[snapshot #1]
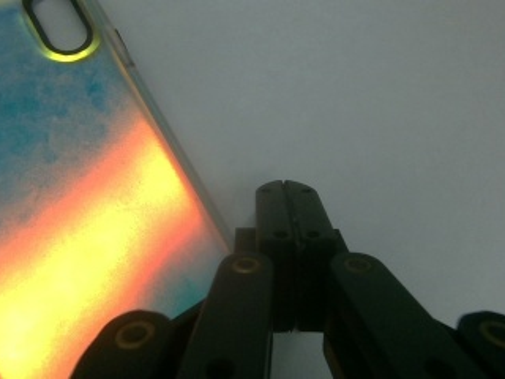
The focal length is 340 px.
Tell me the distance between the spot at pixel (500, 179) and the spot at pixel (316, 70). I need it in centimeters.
Roughly 8.7 cm
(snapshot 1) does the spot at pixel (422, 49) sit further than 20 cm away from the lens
No
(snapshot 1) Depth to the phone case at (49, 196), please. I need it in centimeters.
Roughly 8.7 cm
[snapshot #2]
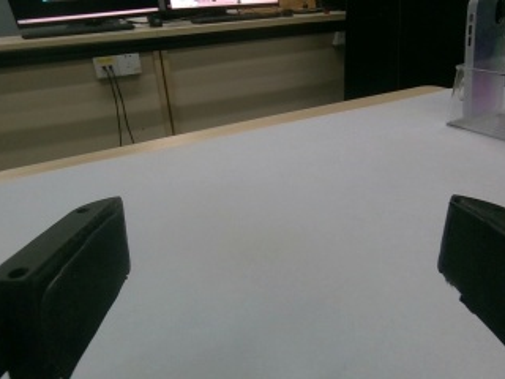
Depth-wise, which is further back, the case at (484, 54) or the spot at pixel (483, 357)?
The case at (484, 54)
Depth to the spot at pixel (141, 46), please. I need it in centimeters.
Roughly 107.0 cm
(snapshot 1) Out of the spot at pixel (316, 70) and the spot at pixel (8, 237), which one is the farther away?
The spot at pixel (316, 70)
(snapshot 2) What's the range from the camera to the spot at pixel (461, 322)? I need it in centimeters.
Roughly 18.5 cm
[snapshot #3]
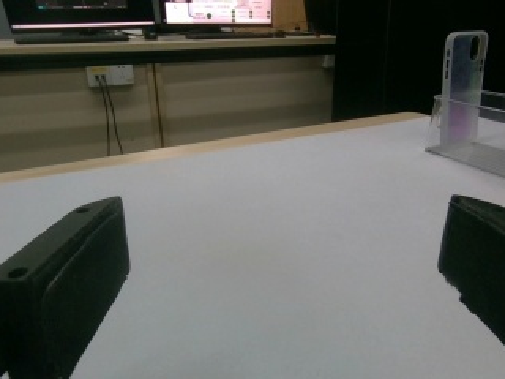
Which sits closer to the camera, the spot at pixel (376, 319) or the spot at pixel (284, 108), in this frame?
The spot at pixel (376, 319)
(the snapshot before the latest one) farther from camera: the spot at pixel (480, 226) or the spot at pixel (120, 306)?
The spot at pixel (120, 306)
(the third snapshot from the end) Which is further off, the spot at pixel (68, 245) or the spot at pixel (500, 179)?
The spot at pixel (500, 179)
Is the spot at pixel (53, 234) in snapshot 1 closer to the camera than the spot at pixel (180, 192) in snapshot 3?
Yes
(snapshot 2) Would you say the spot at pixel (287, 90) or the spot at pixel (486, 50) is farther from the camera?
The spot at pixel (287, 90)
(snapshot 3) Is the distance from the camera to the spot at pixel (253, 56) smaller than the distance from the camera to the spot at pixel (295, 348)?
No
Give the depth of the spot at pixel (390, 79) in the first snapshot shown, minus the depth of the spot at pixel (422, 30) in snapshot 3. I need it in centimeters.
-98.7 cm
